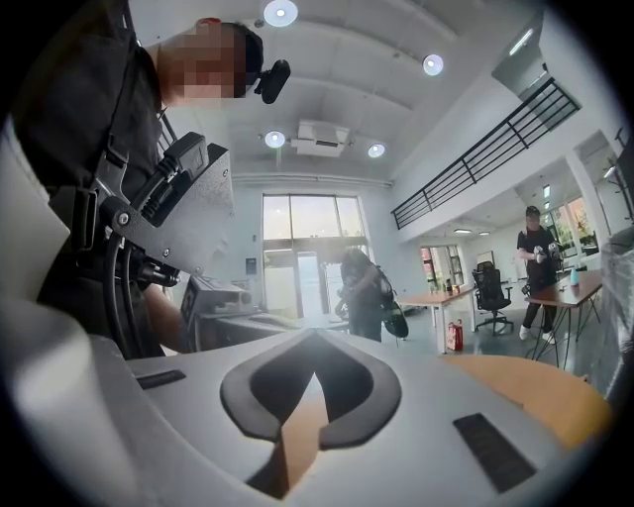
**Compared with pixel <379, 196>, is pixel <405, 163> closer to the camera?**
yes

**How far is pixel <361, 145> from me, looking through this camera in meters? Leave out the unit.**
5.89

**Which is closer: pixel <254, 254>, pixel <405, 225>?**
pixel <254, 254>

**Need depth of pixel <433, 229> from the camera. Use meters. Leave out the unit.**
5.09

